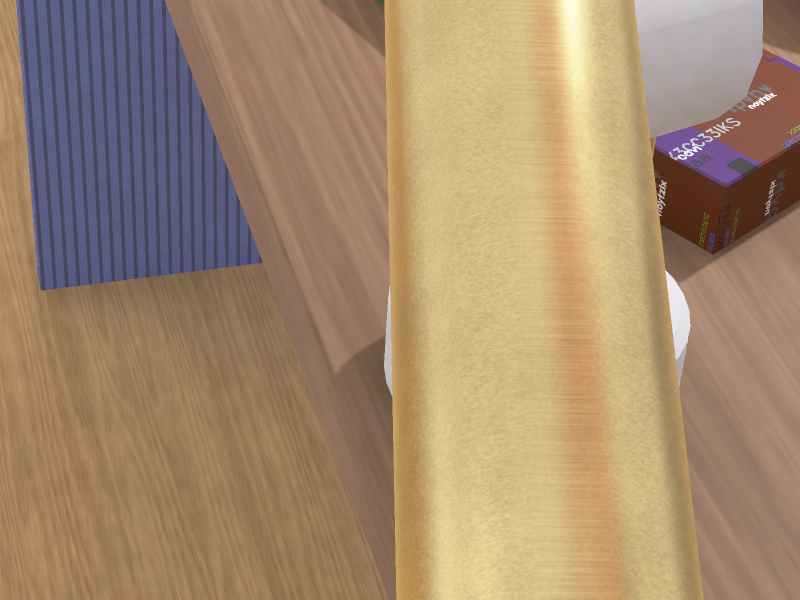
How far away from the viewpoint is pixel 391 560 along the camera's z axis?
1.898 ft

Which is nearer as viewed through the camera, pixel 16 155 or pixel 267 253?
pixel 267 253

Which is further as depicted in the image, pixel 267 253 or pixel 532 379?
pixel 267 253

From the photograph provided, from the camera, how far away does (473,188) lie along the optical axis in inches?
14.81

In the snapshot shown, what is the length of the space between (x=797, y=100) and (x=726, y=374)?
0.134 metres

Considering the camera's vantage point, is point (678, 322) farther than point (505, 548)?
Yes

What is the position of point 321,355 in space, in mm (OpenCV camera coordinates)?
(-26, 18, 641)

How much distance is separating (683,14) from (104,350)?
1202 millimetres

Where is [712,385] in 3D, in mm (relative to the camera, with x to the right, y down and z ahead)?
(102, 28, 636)

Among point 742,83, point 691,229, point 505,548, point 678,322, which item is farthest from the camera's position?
point 691,229

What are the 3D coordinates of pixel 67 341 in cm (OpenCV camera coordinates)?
(-28.8, 3.6, 168.2)

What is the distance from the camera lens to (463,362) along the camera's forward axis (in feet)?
1.167

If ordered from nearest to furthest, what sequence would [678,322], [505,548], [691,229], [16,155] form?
[505,548] < [678,322] < [691,229] < [16,155]

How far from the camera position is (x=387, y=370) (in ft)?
2.031

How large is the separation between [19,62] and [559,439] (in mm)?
1774

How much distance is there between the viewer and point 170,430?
159.9cm

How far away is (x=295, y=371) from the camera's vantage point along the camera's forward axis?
166.6 cm

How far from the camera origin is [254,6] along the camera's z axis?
32.22 inches

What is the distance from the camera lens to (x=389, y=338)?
611 mm

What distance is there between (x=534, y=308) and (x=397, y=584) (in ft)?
0.185

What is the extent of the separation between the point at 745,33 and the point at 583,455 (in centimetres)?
23.2

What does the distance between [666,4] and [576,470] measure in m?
0.220

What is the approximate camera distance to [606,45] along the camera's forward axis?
40.1 cm
